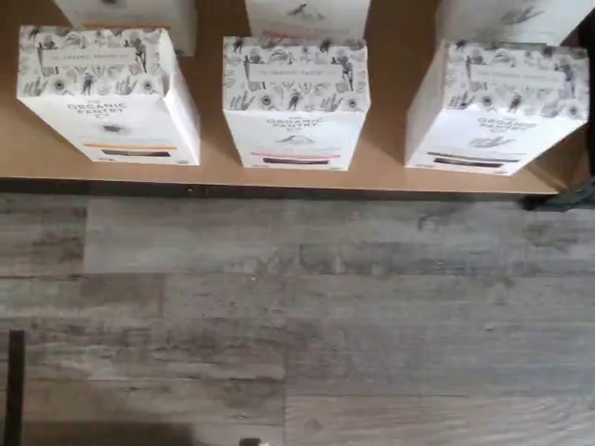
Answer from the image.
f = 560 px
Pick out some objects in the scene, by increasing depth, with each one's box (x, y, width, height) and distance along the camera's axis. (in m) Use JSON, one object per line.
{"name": "white cardboard box", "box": [17, 26, 183, 138], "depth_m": 0.460}
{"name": "white cardboard box", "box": [406, 42, 183, 133], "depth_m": 0.461}
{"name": "white cardboard box", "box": [223, 37, 148, 134], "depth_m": 0.461}

